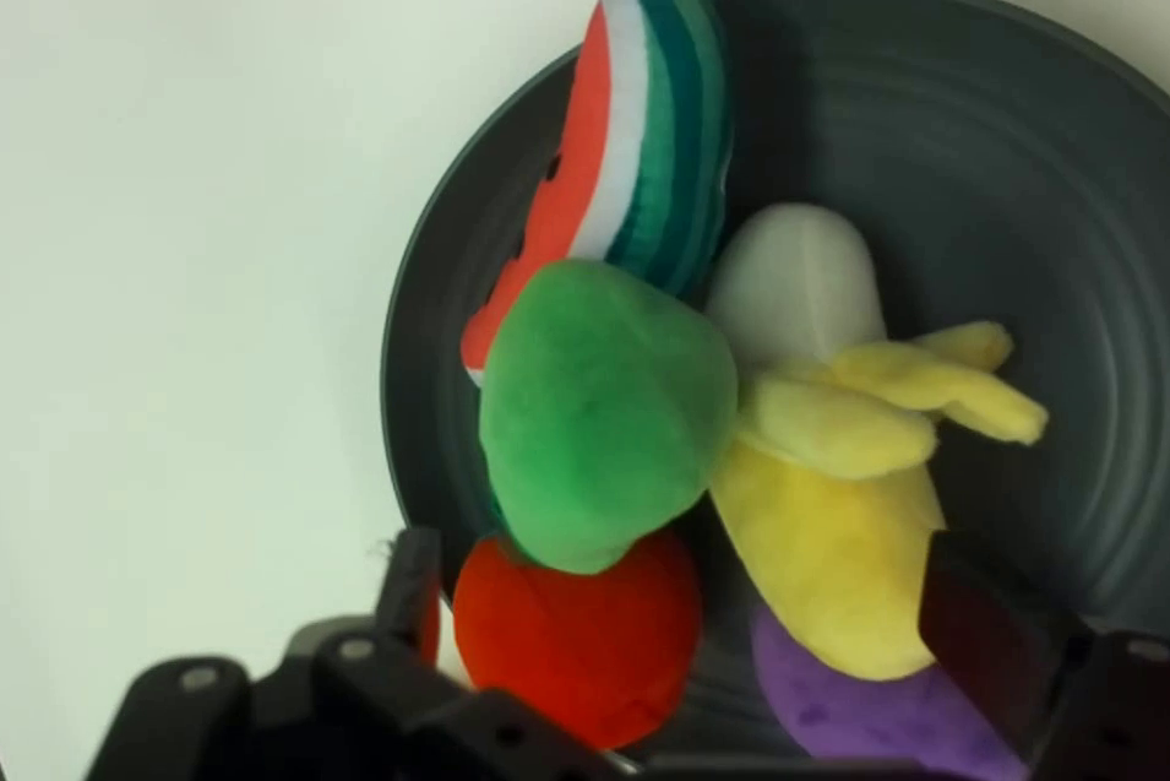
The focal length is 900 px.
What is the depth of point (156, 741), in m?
0.10
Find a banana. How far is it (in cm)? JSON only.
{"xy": [825, 540], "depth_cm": 21.5}
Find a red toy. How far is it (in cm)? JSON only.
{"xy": [578, 638], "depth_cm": 26.9}
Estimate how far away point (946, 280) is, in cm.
25.7
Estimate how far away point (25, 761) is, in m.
0.55
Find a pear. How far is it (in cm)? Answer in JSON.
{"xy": [603, 410], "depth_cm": 19.4}
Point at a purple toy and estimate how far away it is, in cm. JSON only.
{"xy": [881, 711], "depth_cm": 24.1}
